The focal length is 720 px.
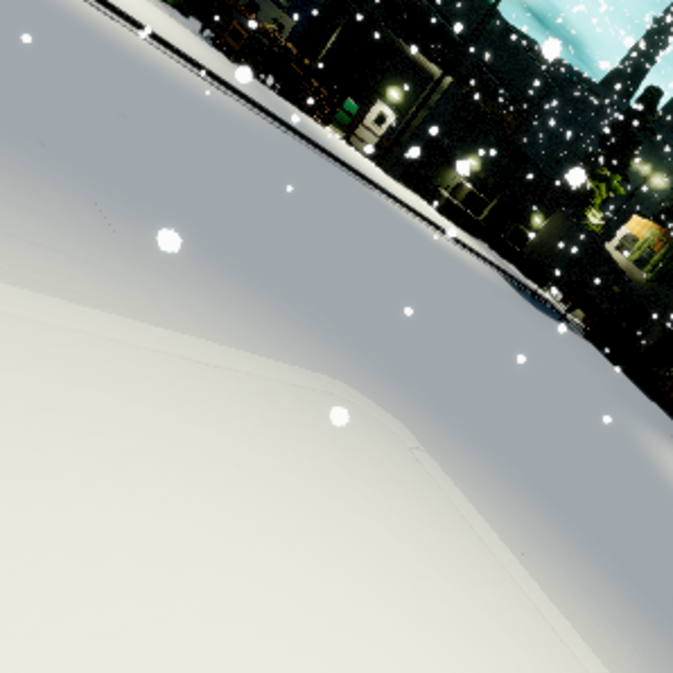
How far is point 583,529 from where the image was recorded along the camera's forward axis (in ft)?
33.3

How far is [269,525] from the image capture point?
15.9ft

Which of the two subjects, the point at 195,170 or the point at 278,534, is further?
the point at 195,170

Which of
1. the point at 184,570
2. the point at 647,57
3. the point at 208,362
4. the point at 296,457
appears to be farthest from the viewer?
the point at 647,57

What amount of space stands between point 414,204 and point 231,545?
28.3m

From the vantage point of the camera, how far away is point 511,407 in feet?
44.6

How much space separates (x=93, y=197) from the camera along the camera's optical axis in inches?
344

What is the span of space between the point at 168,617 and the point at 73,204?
5.63 metres

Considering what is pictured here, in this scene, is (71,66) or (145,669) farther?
(71,66)

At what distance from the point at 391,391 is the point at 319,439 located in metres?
3.46

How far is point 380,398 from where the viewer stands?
926 cm

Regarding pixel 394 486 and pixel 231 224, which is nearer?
pixel 394 486

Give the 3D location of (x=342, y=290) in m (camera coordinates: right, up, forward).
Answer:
(0.17, 0.72, 12.55)

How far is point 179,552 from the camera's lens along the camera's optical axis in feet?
13.4

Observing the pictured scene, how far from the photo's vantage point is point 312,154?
2458 cm

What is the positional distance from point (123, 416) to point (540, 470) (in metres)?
8.07

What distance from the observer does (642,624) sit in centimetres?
842

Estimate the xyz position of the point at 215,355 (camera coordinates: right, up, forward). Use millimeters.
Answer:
(-1000, -205, 6464)

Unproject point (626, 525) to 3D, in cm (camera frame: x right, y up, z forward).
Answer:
(516, -336, 1195)

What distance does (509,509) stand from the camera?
8.83m

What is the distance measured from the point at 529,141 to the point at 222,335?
70313mm

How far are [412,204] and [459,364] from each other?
18134mm

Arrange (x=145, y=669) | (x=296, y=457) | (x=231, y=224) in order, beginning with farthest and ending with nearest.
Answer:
(x=231, y=224), (x=296, y=457), (x=145, y=669)
